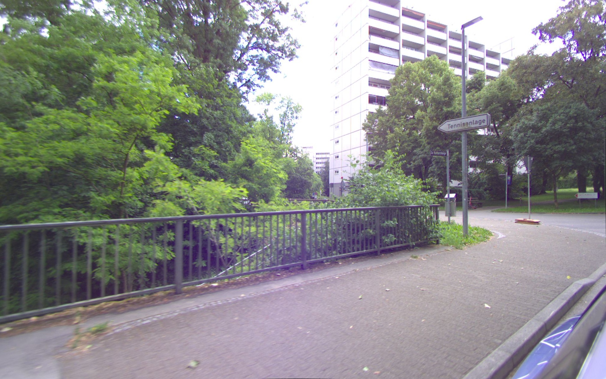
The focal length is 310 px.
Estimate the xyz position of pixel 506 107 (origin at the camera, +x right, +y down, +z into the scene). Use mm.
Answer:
(21599, -7875, 32656)

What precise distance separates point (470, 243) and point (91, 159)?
475 inches

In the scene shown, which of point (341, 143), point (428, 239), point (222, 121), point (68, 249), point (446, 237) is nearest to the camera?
point (428, 239)

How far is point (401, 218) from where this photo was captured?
23.4 ft

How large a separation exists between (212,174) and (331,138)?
46386mm

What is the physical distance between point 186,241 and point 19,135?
222 inches

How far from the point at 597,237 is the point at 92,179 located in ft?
50.1

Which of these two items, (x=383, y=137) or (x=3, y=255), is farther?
(x=383, y=137)

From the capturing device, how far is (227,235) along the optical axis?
12541mm

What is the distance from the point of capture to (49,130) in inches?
378

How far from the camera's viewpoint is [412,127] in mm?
34900

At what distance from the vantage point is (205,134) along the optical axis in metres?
14.1

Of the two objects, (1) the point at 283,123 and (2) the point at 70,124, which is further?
(1) the point at 283,123

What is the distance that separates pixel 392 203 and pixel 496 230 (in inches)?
209

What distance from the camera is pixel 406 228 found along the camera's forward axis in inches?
288

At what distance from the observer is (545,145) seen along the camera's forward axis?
2303cm

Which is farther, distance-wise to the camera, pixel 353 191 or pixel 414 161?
pixel 414 161

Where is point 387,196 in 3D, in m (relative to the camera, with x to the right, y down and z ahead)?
(1.89, 0.22, 6.70)

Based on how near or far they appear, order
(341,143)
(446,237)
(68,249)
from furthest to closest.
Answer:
(341,143) → (68,249) → (446,237)

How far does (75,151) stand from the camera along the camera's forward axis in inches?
351

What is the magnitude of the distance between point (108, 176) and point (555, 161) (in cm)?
2771

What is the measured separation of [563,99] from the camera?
23294 millimetres

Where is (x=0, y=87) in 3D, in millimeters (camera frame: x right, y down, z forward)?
(-10237, -3226, 10731)
